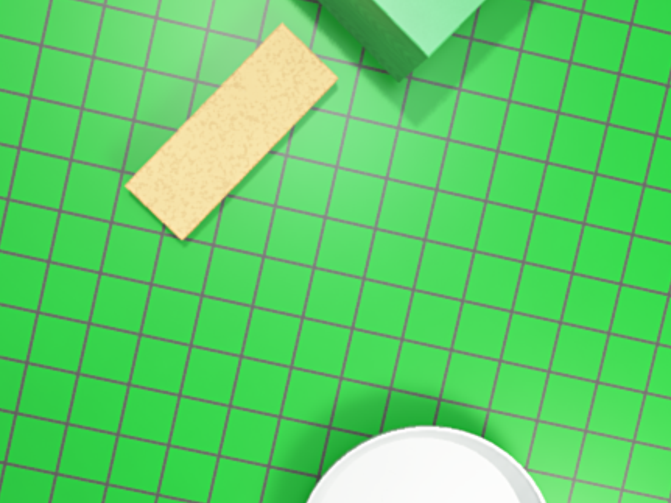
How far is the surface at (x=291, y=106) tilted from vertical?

90°.

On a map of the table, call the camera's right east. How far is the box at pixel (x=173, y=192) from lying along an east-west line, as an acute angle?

46°.

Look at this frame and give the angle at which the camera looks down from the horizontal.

84°.

